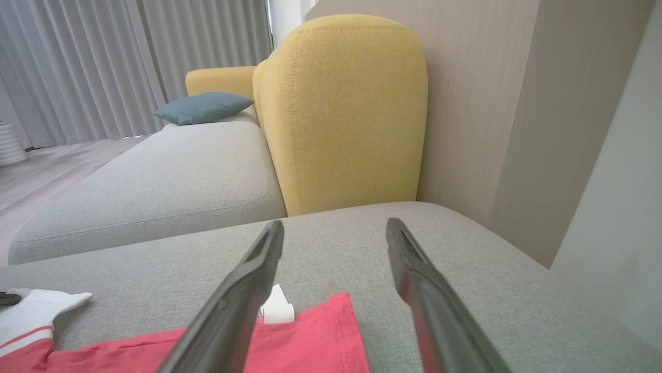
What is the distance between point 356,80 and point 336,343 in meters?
0.42

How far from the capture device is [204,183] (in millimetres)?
598

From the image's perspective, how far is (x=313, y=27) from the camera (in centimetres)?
43.0

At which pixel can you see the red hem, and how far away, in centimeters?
(300, 336), 20.5 centimeters

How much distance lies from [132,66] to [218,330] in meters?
3.95

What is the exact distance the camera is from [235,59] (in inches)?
123.55

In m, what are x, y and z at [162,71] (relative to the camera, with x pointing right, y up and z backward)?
(-2.012, 1.612, -2.971)

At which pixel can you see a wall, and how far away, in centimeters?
(516, 103), 36.7 centimeters

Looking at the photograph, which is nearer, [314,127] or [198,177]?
[314,127]

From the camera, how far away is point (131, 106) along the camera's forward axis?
3.00 metres

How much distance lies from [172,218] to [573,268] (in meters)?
0.88

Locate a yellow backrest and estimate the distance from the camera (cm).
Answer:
[341,103], 45.7 cm

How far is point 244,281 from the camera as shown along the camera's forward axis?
78 mm

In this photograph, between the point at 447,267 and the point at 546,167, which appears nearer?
the point at 447,267

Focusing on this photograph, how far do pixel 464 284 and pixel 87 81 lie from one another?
412.8 centimetres

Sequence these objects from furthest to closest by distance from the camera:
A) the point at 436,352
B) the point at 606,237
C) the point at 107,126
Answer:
1. the point at 107,126
2. the point at 606,237
3. the point at 436,352

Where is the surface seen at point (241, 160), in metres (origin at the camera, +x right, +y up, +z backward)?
(-0.267, 0.138, -0.760)

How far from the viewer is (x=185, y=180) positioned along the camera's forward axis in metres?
0.61

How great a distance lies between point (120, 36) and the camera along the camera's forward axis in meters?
2.70

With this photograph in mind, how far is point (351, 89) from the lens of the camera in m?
0.45

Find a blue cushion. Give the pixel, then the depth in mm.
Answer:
(204, 105), 1490 mm
